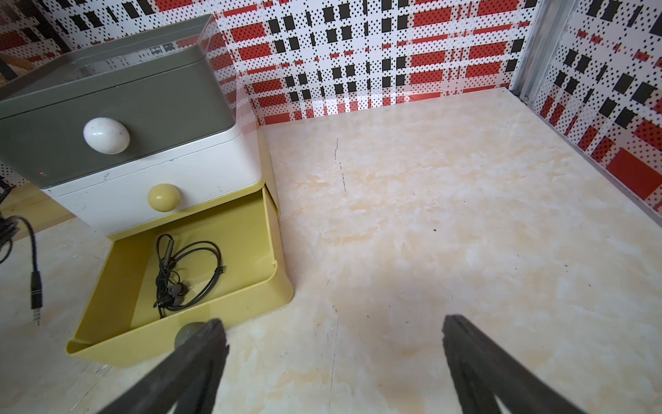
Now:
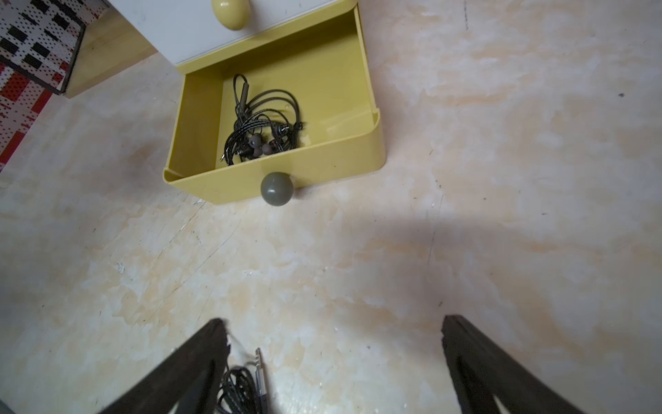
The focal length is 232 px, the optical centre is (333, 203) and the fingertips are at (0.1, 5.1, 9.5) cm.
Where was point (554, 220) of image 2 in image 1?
[414, 326]
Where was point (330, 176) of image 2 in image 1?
[246, 316]
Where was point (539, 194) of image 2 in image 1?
[402, 306]
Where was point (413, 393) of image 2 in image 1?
out of view
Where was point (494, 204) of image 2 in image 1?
[375, 320]
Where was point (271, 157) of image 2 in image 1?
[188, 311]
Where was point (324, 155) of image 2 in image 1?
[237, 300]
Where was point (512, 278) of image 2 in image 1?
[394, 385]
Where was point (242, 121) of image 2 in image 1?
[164, 274]
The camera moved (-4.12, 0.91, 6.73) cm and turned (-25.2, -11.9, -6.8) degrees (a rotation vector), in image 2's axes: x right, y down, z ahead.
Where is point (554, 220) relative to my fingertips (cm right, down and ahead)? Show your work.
Same point in image 1: (414, 326)
Lens distortion: small
Corrected for the turn = (414, 326) rotated by (25.2, 11.9, 6.8) degrees = (449, 230)
Shift in x = 449 - 554 = -105 px
Pixels from centre = 449 - 333 = 116 px
Depth = (focal length * move right - pixels from centre * move ahead) / shift = (232 * (-4.12) - 116 * 6.73) / (-105) = (-955.84 - 780.68) / (-105) = -1736.52 / (-105) = 16.5 cm
Right of the camera = (x - centre x) * depth / focal length = (554 - 333) * 16.5 / 232 = 15.7 cm
Down from the camera = (y - centre y) * depth / focal length = (220 - 203) * 16.5 / 232 = 1.2 cm
Offset = (right, down, depth) - fingertips = (15.7, 1.2, 16.5) - (0.1, 5.1, 9.5) = (15.6, -3.9, 7.0) cm
Would closing now pinch that exact spot? no
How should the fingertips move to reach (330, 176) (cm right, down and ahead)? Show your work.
Same point in image 1: (246, 316)
Lens distortion: small
Corrected for the turn = (246, 316) rotated by (25.2, 11.9, 6.8) degrees = (298, 197)
Shift in x = 298 - 330 = -32 px
Pixels from centre = 298 - 333 = -35 px
Depth = (focal length * move right - pixels from centre * move ahead) / shift = (232 * (-4.12) - (-35) * 6.73) / (-32) = (-955.84 - (-235.55)) / (-32) = -720.29 / (-32) = 22.5 cm
Right of the camera = (x - centre x) * depth / focal length = (330 - 333) * 22.5 / 232 = -0.3 cm
Down from the camera = (y - centre y) * depth / focal length = (176 - 203) * 22.5 / 232 = -2.6 cm
Offset = (right, down, depth) - fingertips = (-0.3, -2.6, 22.5) - (0.1, 5.1, 9.5) = (-0.4, -7.7, 13.0) cm
Would closing now pinch that exact spot? no
